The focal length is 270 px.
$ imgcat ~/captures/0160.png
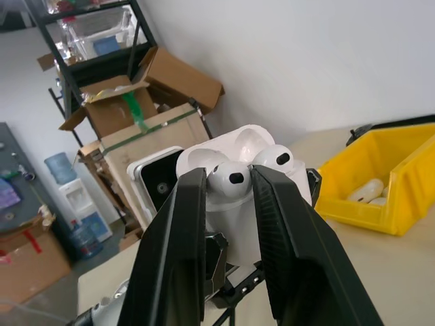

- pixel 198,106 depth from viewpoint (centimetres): 113
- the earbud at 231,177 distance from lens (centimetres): 10
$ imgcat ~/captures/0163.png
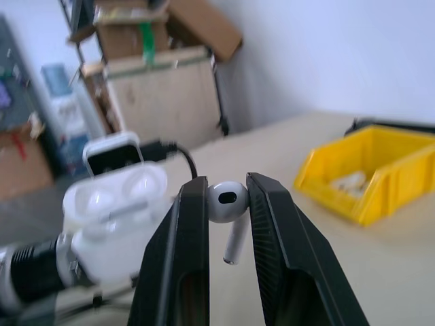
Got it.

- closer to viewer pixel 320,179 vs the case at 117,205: case at 117,205
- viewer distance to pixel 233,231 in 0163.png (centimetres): 11
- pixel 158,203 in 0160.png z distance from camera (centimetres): 18
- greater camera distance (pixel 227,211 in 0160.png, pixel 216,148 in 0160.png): pixel 216,148 in 0160.png
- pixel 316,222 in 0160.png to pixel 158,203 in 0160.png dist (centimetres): 13
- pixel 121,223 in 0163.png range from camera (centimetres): 15
